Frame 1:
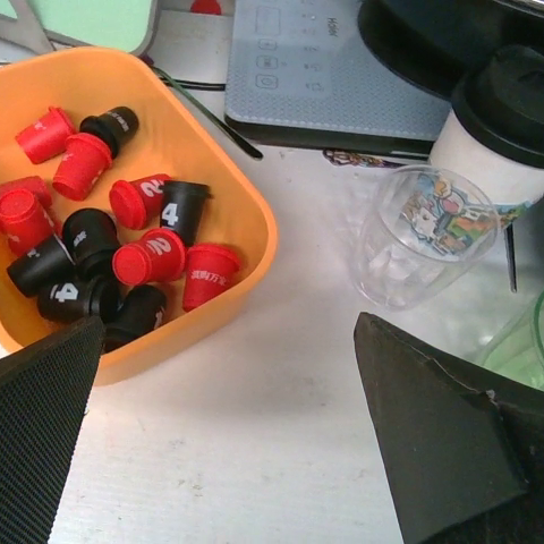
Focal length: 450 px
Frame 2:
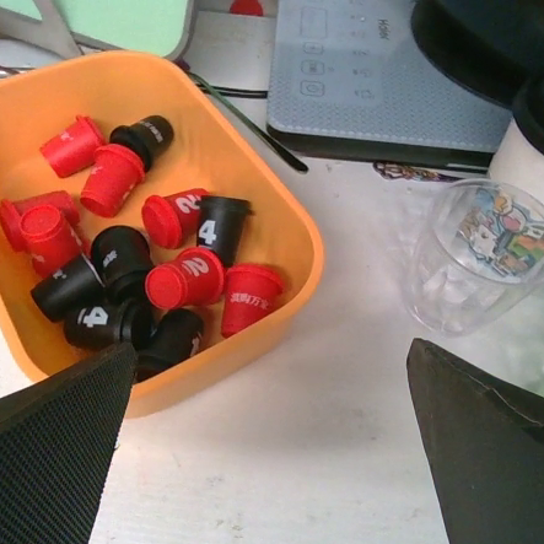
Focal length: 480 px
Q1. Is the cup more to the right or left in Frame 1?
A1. right

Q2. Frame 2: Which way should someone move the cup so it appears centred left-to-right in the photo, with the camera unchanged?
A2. left

